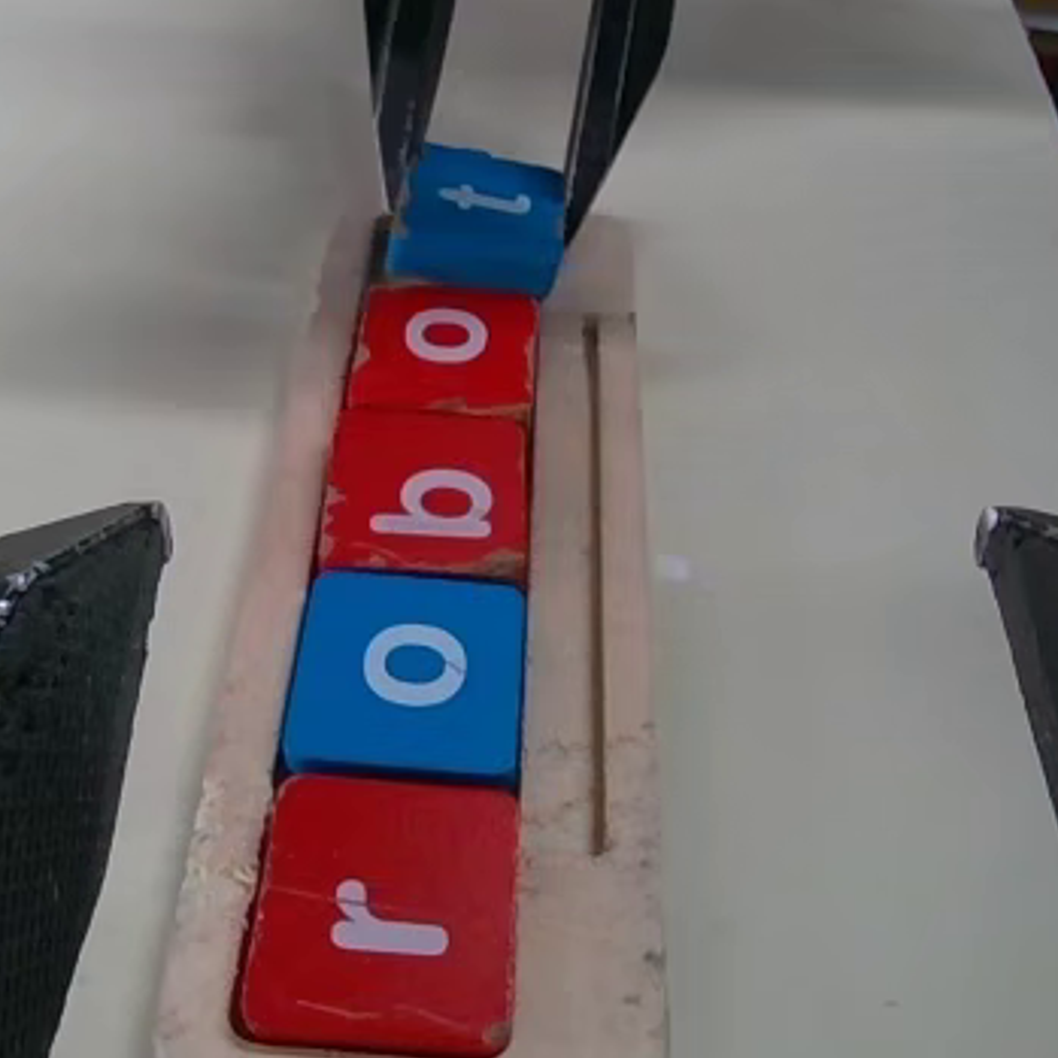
Q1. is the block near (383, 920) thinner than 48 mm across
Answer in JSON.
A1. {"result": true}

Q2. distance camera the block near (383, 920)
Give it in millimetres. Answer in JSON.
A2. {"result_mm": 139}

